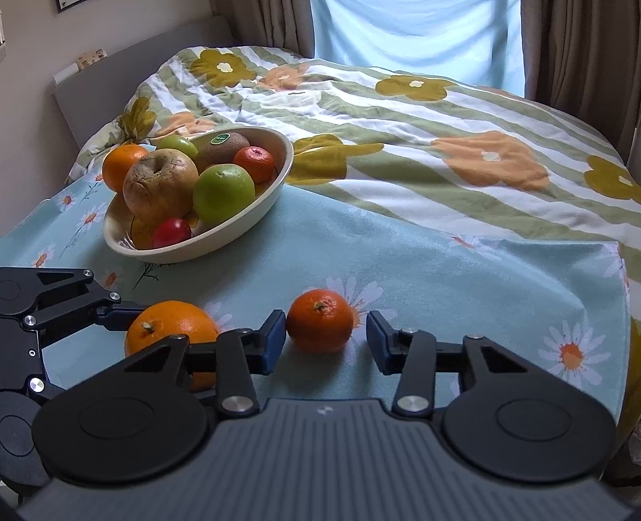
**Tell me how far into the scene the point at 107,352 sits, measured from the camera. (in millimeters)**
~176 millimeters

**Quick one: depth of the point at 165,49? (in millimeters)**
~1135 millimeters

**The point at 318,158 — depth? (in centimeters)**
~61.8 centimeters

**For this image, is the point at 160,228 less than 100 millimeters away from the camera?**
no

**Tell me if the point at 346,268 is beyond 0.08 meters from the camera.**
yes

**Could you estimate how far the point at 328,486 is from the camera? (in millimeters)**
~36 millimeters

